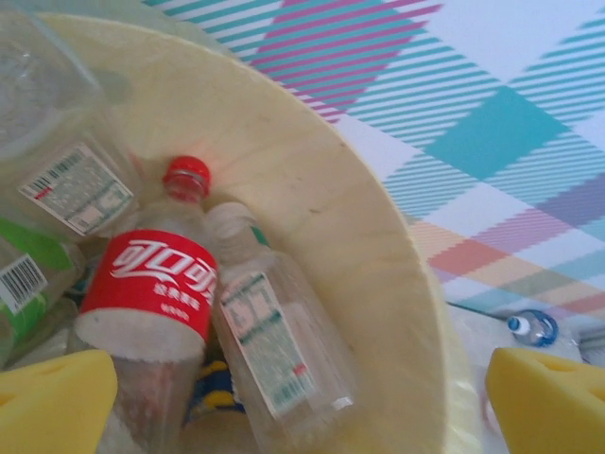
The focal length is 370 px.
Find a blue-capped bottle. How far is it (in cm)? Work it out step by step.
Location: (534, 328)
Edges: (509, 328), (558, 328)
Size in the image = 558 - 509 = 49 px
Physical size ≈ 9.5 cm
Distance = focal length · physical size / size in the image = 370 · 9.5 / 49 = 71.7 cm
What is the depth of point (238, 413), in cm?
21.0
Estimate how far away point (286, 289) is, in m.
0.208
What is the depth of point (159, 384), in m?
0.164
